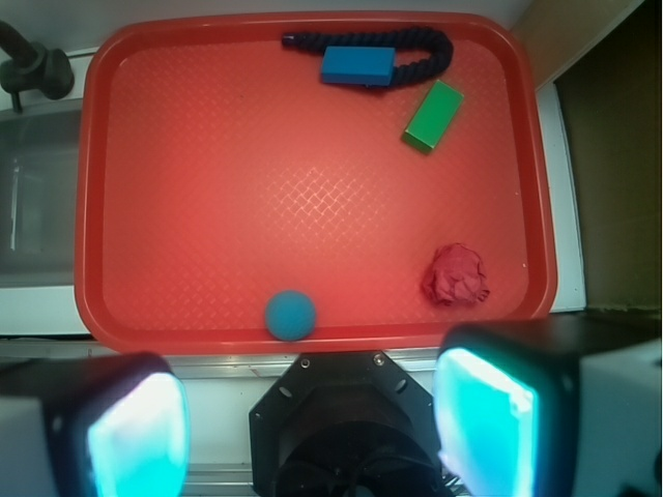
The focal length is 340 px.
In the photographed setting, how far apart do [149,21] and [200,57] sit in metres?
0.056

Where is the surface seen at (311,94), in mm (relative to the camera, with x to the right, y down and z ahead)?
(-3, -141, 300)

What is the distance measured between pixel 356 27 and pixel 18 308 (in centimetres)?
40.2

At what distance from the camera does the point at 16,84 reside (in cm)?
27.9

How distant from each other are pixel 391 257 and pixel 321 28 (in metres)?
0.212

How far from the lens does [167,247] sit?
11.30 inches

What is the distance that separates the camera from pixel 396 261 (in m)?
0.288

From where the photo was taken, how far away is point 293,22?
289mm

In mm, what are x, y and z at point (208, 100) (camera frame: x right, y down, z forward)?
(-94, -136, 299)

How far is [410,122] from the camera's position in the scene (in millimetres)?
287

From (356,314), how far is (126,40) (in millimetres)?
318

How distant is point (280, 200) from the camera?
29.1 centimetres

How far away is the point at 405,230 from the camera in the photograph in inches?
11.42

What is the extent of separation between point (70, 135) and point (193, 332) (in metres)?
0.222

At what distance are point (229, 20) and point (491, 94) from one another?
0.245 meters

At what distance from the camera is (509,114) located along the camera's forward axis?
0.982ft

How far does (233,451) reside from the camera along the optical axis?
11.26 inches

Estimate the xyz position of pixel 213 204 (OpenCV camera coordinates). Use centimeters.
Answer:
(-8.6, -4.2, 29.1)
